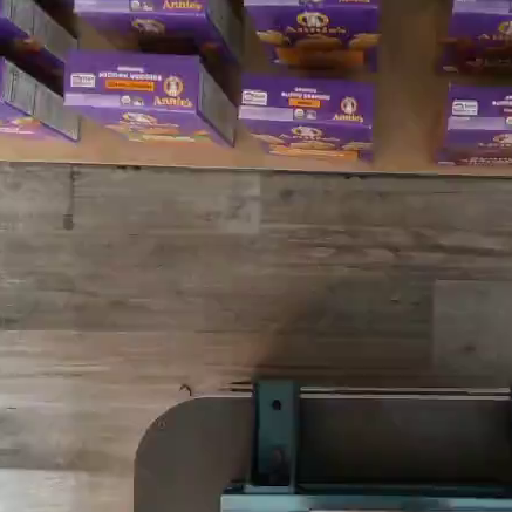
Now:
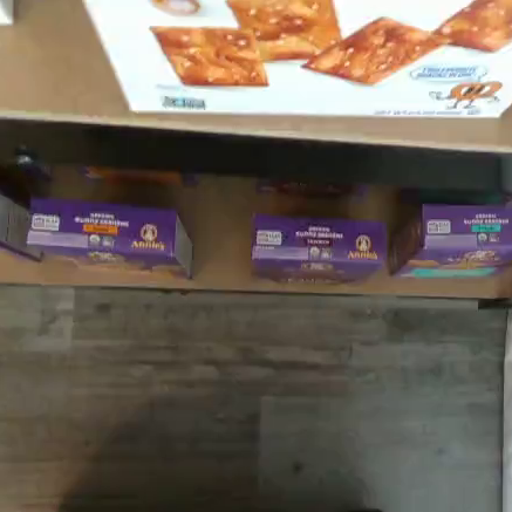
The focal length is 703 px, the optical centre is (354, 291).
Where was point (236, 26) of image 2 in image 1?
out of view
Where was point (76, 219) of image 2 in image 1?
[282, 94]
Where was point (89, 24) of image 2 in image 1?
out of view
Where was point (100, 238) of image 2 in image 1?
[304, 112]
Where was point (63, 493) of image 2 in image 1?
[256, 363]
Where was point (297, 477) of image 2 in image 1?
[469, 358]
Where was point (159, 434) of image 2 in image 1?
[340, 312]
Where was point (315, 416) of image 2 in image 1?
[488, 300]
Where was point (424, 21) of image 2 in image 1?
out of view
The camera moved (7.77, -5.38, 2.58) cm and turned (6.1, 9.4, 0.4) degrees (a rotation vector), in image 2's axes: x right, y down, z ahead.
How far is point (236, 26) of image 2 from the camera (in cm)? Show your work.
Match in image 1: out of view, so can't triangulate
Depth by eye ≈ 19.8 cm
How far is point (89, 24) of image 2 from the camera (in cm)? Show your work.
Match in image 1: out of view, so can't triangulate
Depth by eye ≈ 26.7 cm
